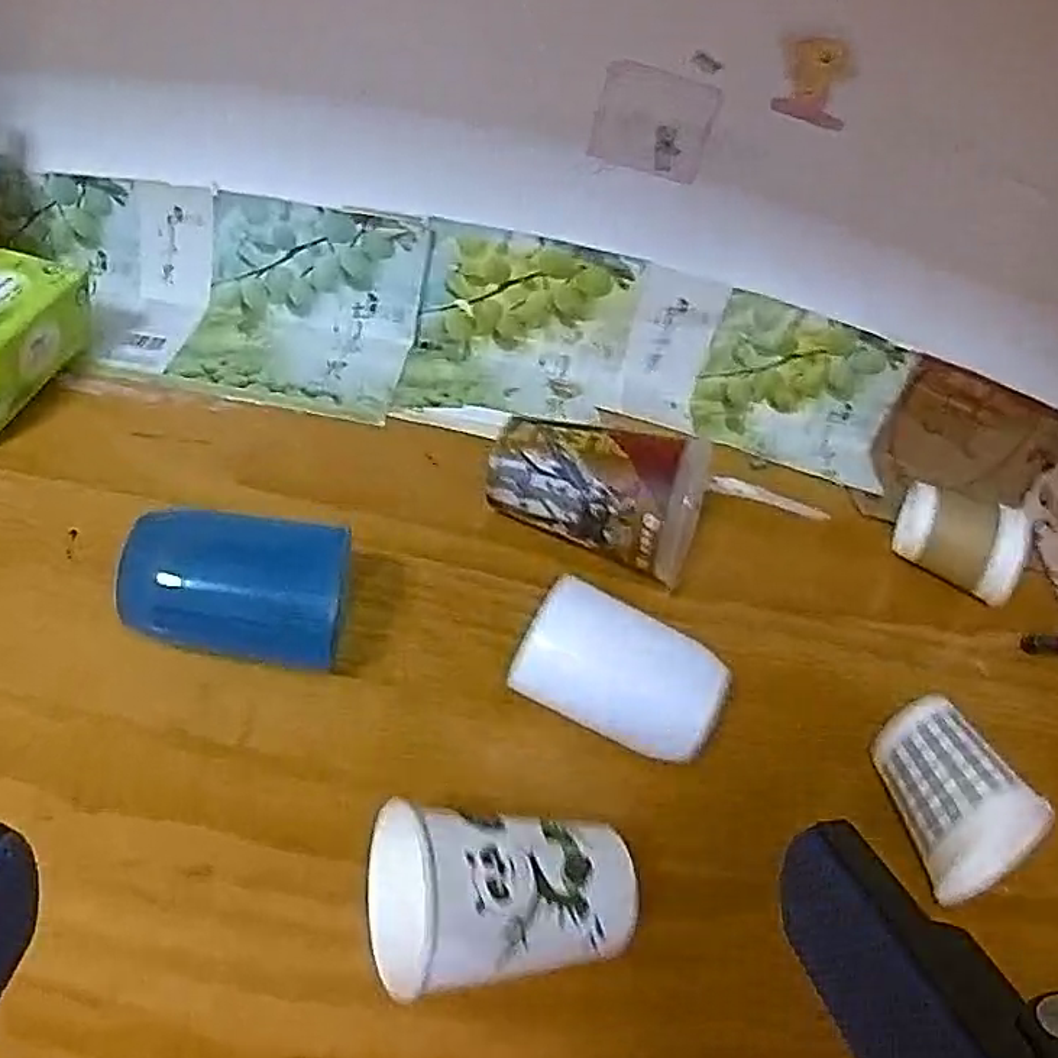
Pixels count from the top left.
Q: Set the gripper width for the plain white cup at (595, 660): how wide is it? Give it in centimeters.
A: The plain white cup at (595, 660) is approximately 5.7 centimeters in width.
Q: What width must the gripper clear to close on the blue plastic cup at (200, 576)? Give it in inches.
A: To fit around the blue plastic cup at (200, 576), the fingers should spread 2.5 inches.
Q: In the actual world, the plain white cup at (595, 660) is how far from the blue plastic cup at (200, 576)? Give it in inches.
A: A straight line from the plain white cup at (595, 660) to the blue plastic cup at (200, 576) would be 6.8 inches long.
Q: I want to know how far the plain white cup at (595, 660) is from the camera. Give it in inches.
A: Looking through the camera, the plain white cup at (595, 660) is about 14.6 inches away.
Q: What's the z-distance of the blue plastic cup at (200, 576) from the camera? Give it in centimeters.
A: Along the camera's viewing axis, the blue plastic cup at (200, 576) is 37.9 centimeters out.
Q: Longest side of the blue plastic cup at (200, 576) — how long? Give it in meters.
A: The physical length of the blue plastic cup at (200, 576) comes to roughly 0.101 meters.
